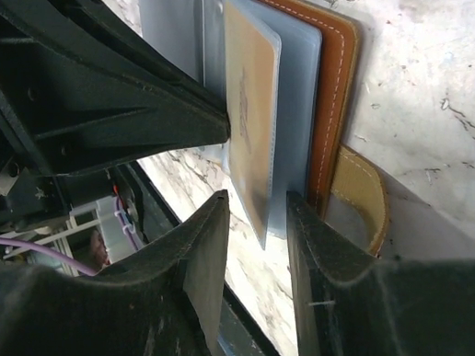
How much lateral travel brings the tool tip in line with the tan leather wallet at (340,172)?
About 3.1 cm right, I think.
